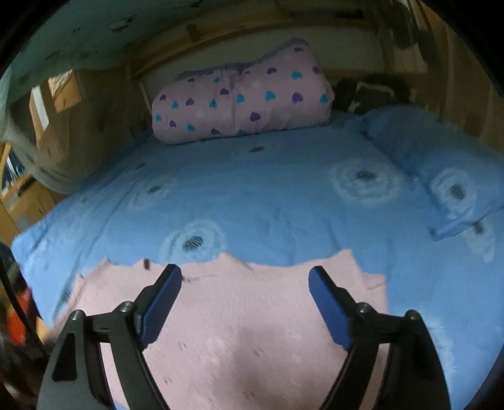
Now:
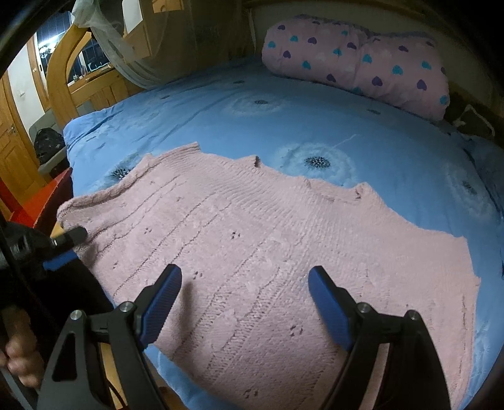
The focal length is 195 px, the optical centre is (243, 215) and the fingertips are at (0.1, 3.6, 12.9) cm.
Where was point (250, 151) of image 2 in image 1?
[143, 251]
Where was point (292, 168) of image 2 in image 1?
[173, 256]
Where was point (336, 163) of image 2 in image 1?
[208, 237]
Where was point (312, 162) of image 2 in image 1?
[188, 245]
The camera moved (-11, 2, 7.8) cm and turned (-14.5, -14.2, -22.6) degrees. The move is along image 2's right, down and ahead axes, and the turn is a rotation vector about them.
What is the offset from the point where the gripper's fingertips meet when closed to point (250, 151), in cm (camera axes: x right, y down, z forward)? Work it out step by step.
Match in image 1: (143, 251)
Lens distortion: too large to triangulate
Depth ≈ 30.0 cm
Right of the camera ≈ 1.1 cm
Down from the camera ≈ -10.2 cm
Offset = (right, down, depth) − fingertips = (1.1, -10.2, 30.0) − (0.1, 3.6, 12.9) = (1.0, -13.8, 17.1) cm
Would closing now pinch that exact spot? no
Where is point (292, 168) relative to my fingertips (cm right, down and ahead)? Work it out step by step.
Match in image 1: (173, 256)
Lens distortion: too large to triangulate
Depth ≈ 26.1 cm
Right of the camera ≈ 6.8 cm
Down from the camera ≈ -6.6 cm
Offset = (right, down, depth) − fingertips = (6.8, -6.6, 26.1) − (0.1, 3.6, 12.9) = (6.7, -10.2, 13.2) cm
Would closing now pinch that exact spot? no
